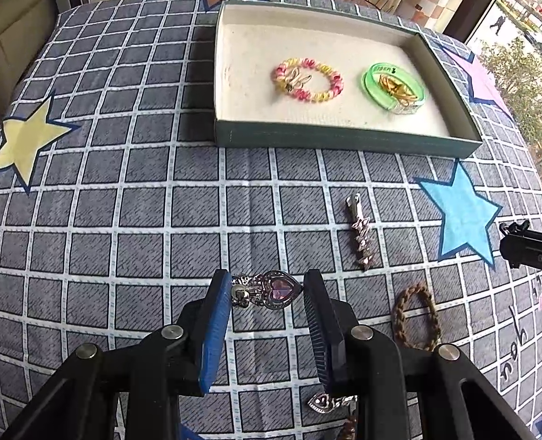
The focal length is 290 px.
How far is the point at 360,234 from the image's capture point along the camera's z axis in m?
0.223

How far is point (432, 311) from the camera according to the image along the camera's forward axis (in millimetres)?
212

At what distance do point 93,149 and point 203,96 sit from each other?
4.66 inches

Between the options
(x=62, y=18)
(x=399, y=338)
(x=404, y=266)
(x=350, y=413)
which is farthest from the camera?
(x=62, y=18)

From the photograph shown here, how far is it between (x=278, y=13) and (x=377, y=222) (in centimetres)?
28.6

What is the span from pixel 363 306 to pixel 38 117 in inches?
14.64

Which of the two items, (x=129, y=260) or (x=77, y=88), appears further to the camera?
(x=77, y=88)

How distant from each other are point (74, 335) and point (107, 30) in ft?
1.228

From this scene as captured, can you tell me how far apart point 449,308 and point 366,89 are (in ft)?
0.808

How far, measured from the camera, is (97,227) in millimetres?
200

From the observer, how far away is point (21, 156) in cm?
20.9

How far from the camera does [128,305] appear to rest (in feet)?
0.607

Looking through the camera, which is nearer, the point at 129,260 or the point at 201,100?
the point at 129,260

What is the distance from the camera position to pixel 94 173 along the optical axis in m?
0.217

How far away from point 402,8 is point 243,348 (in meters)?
1.244

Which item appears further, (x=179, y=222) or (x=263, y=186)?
(x=263, y=186)

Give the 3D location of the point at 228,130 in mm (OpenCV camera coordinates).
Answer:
(-34, -70, 219)

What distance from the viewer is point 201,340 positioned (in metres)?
0.074

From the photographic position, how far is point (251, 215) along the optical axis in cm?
22.4

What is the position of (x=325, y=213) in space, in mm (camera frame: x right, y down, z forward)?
(44, -5, 233)

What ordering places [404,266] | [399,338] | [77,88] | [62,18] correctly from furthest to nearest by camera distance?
[62,18], [77,88], [404,266], [399,338]

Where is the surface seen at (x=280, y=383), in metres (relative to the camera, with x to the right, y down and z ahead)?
(0.007, 0.115, 0.181)

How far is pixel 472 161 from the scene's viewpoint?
11.37 inches
